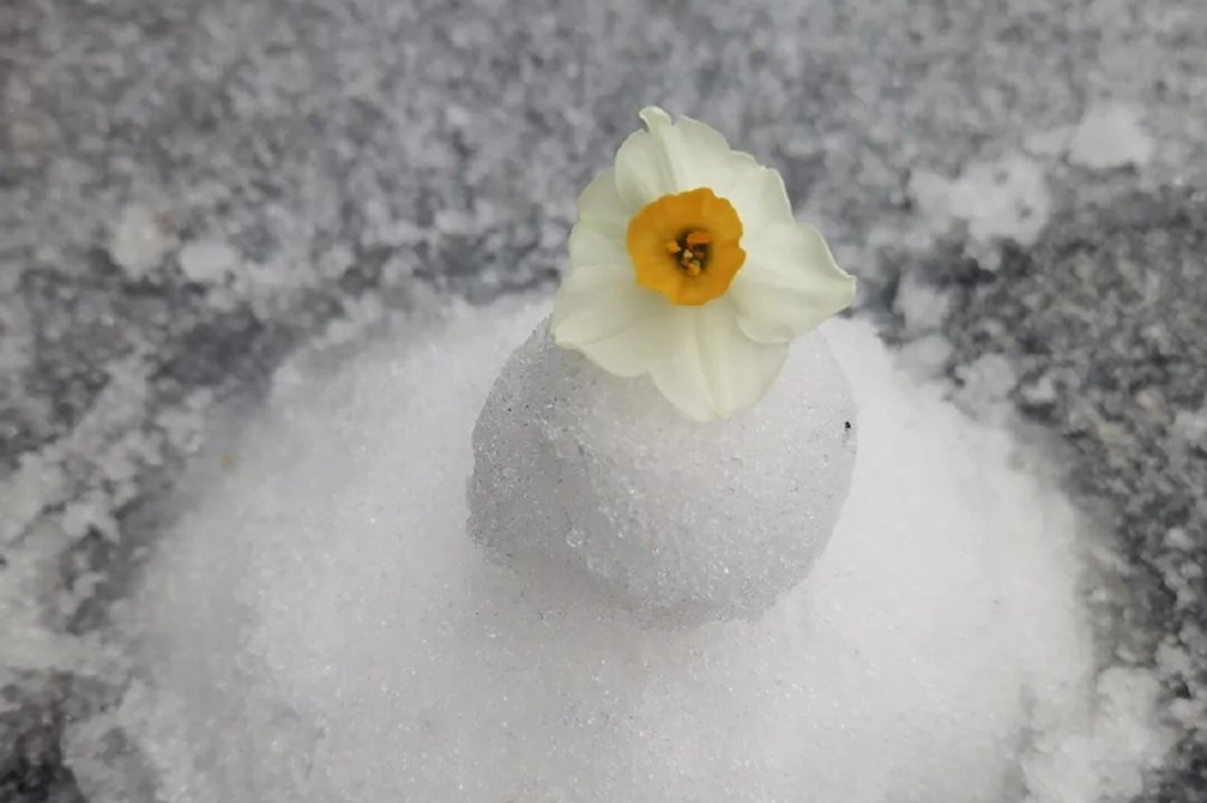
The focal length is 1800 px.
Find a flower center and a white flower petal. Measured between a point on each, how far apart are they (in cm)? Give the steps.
Flower center: at (685, 245), depth: about 23.4 cm
White flower petal: at (715, 362), depth: about 24.0 cm
Gap across the image: about 1.6 cm
Depth gap = 24.0 - 23.4 = 0.6 cm
Distance = sqrt(gap across the image^2 + depth gap^2) = sqrt(1.6^2 + 0.6^2) = 1.7 cm
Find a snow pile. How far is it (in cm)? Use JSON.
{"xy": [662, 481], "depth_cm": 25.6}
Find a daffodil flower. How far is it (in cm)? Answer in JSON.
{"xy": [694, 270], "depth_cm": 23.3}
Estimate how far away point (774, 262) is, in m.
0.240
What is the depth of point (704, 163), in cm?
24.2
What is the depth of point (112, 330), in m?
0.340
